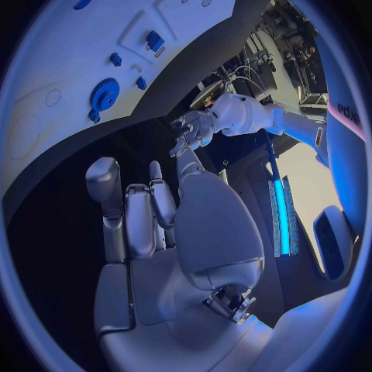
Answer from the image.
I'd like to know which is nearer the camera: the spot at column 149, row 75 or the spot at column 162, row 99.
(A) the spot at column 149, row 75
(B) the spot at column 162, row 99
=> A
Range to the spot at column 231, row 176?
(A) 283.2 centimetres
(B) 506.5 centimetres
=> A
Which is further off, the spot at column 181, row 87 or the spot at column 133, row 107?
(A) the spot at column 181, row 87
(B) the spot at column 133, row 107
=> A
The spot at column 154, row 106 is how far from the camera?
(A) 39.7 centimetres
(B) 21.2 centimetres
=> A
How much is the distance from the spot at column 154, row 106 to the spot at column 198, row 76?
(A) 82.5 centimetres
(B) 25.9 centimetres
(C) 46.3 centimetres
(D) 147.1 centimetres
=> B
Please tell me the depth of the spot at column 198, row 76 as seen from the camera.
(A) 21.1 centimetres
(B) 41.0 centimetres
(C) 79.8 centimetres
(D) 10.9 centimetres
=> B
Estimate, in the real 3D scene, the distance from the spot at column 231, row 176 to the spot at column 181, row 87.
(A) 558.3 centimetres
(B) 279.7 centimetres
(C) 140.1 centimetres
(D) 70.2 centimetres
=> B
